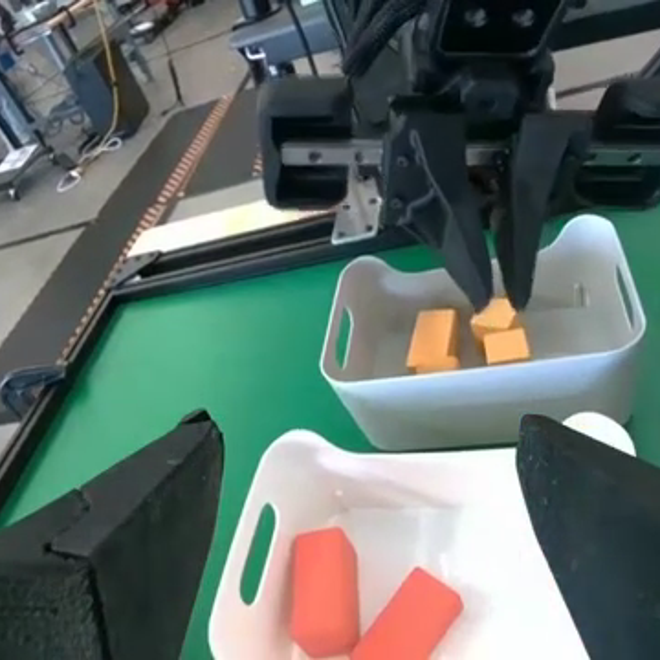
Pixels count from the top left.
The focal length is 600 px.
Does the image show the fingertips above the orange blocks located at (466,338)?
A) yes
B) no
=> B
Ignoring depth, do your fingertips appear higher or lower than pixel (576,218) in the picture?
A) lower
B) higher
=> A
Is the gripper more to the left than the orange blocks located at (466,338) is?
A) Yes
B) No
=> A
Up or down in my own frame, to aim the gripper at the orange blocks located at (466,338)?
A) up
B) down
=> B
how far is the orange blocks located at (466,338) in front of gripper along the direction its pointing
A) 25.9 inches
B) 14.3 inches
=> B
